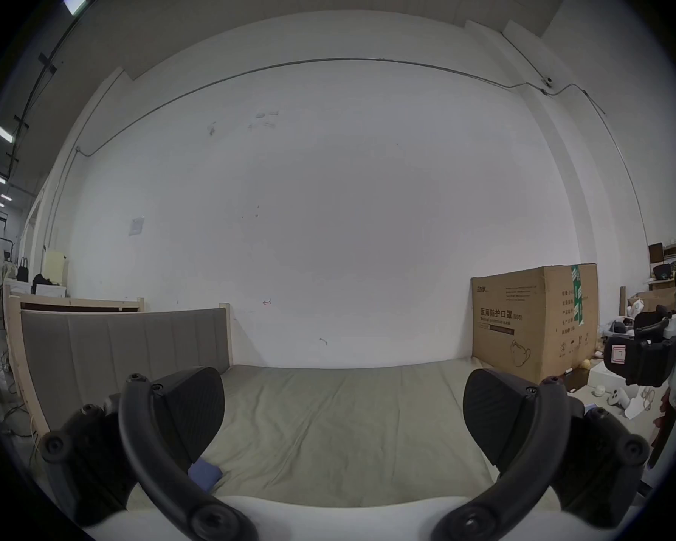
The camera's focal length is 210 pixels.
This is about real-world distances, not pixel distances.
Operator: How far are the point at (405,266) and the point at (377,306) from each other?
Robot: 0.29m
Operator: Please report the distance between the lens and the point at (334,221).
Robot: 1.27m
Operator: Give me the range from the camera to the point at (439,389).
Robot: 0.75m
Operator: I want to know how far the point at (405,266) is from the camera.
Robot: 1.22m
Operator: Estimate depth: the point at (397,114).
Robot: 1.35m
Operator: Looking at this photo, is the point at (317,80) or the point at (377,306) farther from where the picture was taken?
Robot: the point at (317,80)
Operator: What depth would a depth sensor at the camera report for the point at (319,307)?
Robot: 1.22m
